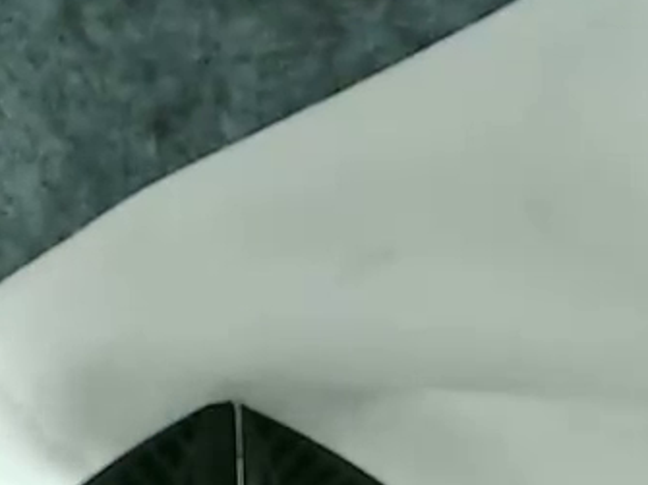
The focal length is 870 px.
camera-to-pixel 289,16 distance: 11.6 cm.
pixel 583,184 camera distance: 12.1 cm.
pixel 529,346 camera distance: 12.6 cm.
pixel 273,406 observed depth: 12.9 cm.
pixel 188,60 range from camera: 11.8 cm.
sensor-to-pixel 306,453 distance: 11.9 cm.
